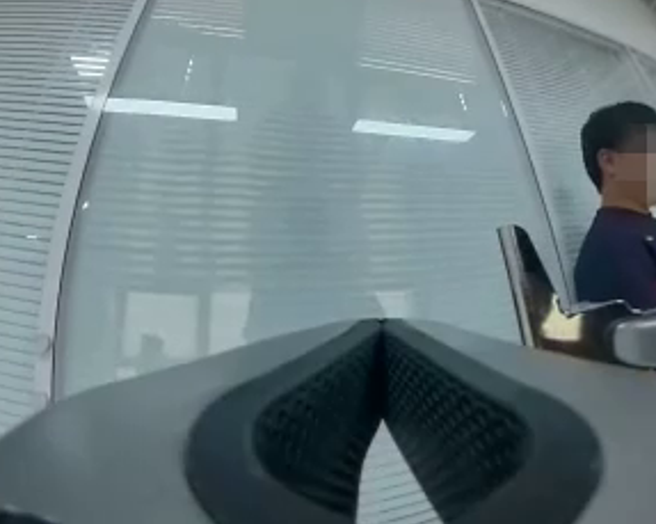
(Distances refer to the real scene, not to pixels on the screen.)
The distance of the spot at pixel (620, 136) from the spot at pixel (136, 113) is about 112.9 centimeters.
The distance of the spot at pixel (488, 14) from the spot at pixel (504, 147) is about 64.2 centimeters.
The distance of the spot at pixel (99, 268) from the spot at pixel (536, 97) is about 128.4 centimeters.
In this photo, of the spot at pixel (620, 136) and the spot at pixel (504, 147), the more distant one is the spot at pixel (504, 147).
Of the pair the spot at pixel (488, 14) and the spot at pixel (229, 300), the one farther out is the spot at pixel (488, 14).
Measured from the camera, the farther of the spot at pixel (99, 268) and the spot at pixel (536, 97) is the spot at pixel (536, 97).
The range from the camera to the spot at pixel (136, 113) is 67.1 centimeters.
